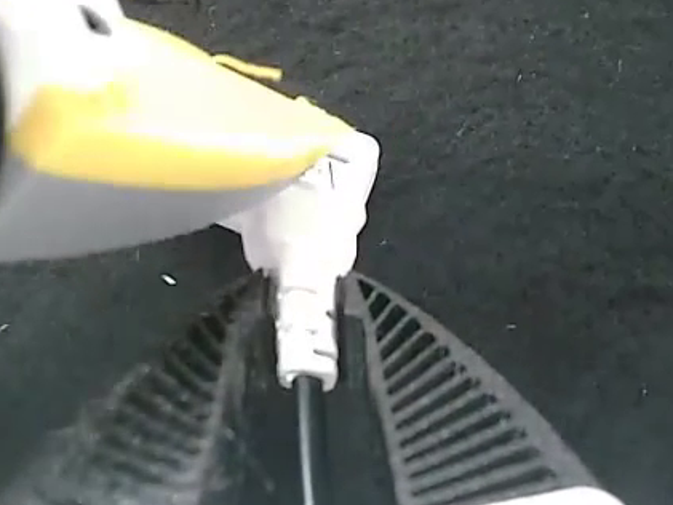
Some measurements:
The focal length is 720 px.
> whether the two-prong plug located at (307, 307) is farther from the viewer than the surface at (143, 254)
Answer yes or no.
No.
> whether the surface at (600, 374) is farther from the viewer than the surface at (122, 446)
Answer yes or no.
Yes.
> whether the surface at (317, 366) is farther from the viewer than the surface at (27, 290)
Answer yes or no.
No.
> whether the surface at (168, 430) is farther from the viewer than the surface at (314, 322)
Answer yes or no.
No.
> Tell me how far it is between the surface at (27, 290) and the two-prong plug located at (307, 307). No need to be exact.
roughly 9 centimeters
